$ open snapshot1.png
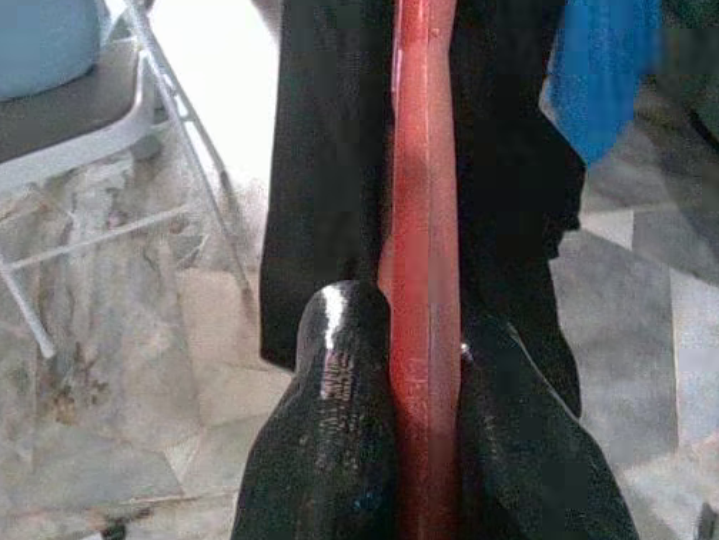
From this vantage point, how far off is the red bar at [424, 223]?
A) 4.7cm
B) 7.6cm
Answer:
B) 7.6cm
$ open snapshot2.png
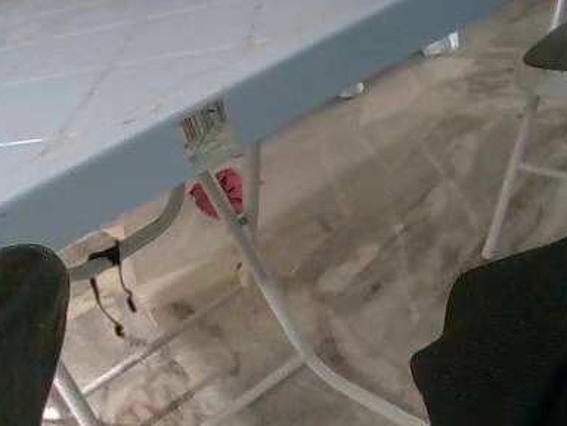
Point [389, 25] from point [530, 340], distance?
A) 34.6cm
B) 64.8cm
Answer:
A) 34.6cm
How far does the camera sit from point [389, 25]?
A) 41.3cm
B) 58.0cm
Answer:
A) 41.3cm
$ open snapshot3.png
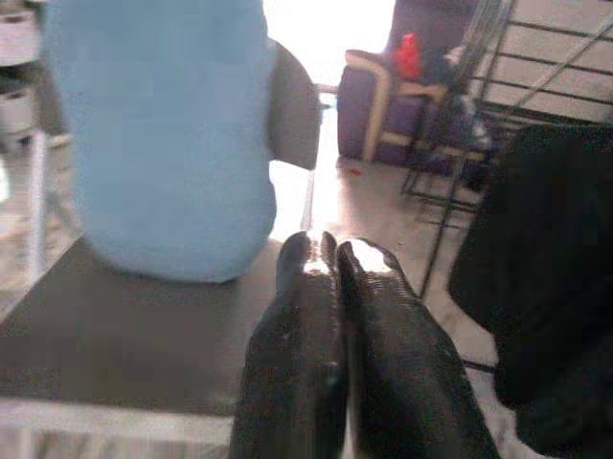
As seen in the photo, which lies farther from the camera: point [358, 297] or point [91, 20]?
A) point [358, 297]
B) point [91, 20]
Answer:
B) point [91, 20]
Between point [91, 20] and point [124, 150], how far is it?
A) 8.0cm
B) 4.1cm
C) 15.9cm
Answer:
C) 15.9cm
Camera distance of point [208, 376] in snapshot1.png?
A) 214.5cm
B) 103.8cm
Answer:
B) 103.8cm
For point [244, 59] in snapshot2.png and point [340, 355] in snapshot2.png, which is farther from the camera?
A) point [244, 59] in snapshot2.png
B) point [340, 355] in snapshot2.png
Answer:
B) point [340, 355] in snapshot2.png
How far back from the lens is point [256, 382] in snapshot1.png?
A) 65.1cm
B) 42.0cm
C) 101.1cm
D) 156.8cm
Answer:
C) 101.1cm
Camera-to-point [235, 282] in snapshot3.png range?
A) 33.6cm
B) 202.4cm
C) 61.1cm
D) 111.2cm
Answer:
C) 61.1cm
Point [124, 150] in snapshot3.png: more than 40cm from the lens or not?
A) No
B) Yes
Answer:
B) Yes
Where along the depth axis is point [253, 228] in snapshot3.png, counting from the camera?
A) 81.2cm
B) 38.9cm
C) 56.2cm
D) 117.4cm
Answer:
C) 56.2cm
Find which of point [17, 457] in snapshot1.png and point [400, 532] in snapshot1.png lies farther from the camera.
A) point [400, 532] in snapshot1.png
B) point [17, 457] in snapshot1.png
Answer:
B) point [17, 457] in snapshot1.png
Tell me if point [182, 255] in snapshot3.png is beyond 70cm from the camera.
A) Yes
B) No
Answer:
B) No
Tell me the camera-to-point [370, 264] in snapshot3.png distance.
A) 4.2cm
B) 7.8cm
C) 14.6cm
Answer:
B) 7.8cm
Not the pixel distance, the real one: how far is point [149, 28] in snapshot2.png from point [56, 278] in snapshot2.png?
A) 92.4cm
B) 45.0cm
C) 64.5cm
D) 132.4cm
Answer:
B) 45.0cm
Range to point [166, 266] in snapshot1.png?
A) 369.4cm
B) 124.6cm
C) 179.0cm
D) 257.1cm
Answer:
B) 124.6cm
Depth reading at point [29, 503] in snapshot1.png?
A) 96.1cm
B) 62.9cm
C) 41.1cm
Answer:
A) 96.1cm
